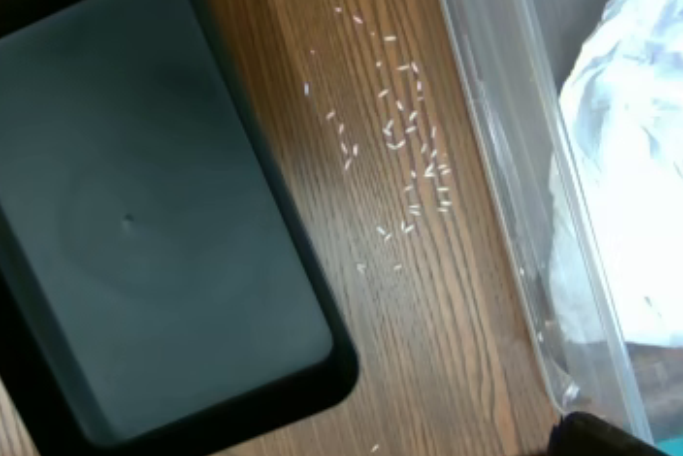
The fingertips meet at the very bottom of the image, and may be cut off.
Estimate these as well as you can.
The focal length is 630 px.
Laterally, the black tray at x=59, y=113 lies away from the gripper tips by eleven centimetres left.
Projected onto the approach axis, the distance from the fingertips to the black tray at x=59, y=113 comes to twenty-eight centimetres.
